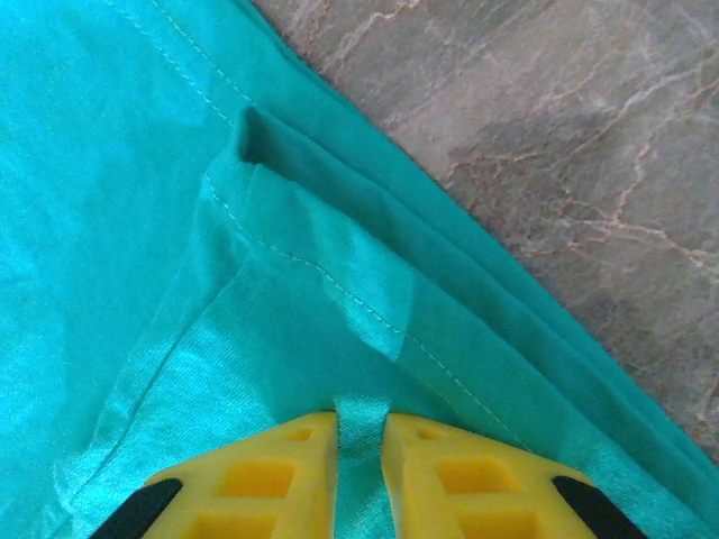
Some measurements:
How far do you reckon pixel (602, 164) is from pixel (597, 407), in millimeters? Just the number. 41
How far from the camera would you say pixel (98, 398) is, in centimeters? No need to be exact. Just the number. 12
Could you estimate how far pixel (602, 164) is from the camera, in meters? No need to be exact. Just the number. 0.07
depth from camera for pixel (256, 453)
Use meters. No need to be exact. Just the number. 0.07
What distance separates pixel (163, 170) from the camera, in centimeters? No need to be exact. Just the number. 9
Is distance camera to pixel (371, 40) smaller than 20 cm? Yes.
